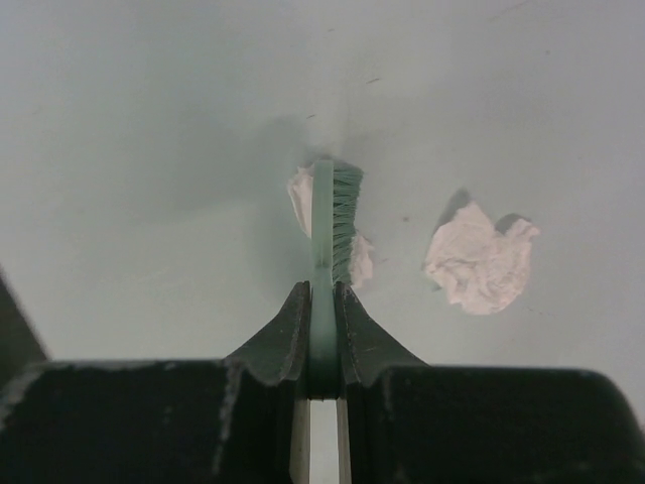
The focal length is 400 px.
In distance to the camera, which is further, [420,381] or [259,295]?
[259,295]

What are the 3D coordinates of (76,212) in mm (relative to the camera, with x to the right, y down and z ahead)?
(-132, -14, 210)

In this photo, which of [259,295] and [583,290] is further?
[583,290]

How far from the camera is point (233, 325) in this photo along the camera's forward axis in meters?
0.267

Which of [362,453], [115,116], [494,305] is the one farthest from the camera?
[494,305]

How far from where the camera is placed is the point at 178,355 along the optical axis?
0.255 m

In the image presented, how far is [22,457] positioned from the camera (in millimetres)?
31

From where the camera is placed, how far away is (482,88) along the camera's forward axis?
0.311m

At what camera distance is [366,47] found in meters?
0.259

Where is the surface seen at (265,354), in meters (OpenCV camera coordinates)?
(-0.012, 0.024, 0.081)

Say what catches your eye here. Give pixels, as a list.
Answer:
- brush (341, 212)

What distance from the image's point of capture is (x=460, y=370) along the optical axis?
35 millimetres

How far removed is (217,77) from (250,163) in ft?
0.171

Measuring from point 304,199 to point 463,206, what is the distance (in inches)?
5.77

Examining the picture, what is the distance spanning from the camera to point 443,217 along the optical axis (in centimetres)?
32.4

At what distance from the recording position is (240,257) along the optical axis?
25.7cm

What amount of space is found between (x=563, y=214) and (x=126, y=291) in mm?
402

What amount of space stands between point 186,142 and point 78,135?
5.4cm
